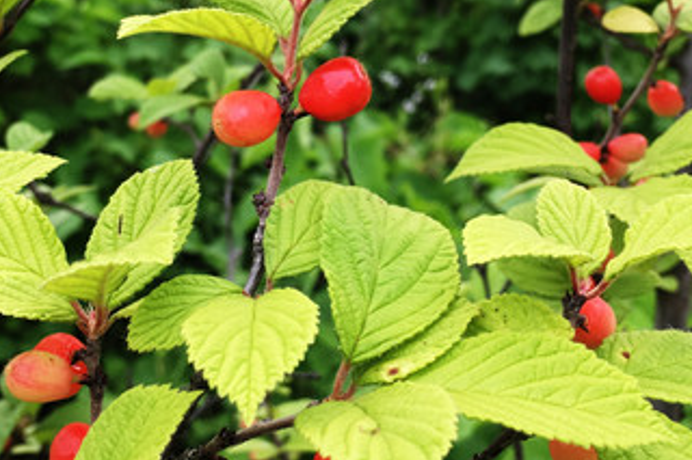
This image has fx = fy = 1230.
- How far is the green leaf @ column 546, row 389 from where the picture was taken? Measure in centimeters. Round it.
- About 17 cm.
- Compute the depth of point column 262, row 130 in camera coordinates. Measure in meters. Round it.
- Roughly 0.22 m from the viewpoint.
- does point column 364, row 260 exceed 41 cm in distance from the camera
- no
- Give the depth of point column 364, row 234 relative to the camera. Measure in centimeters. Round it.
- 20 cm or so.
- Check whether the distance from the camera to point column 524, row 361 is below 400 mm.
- yes
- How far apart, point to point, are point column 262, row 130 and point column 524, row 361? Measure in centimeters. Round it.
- It's about 7 cm.
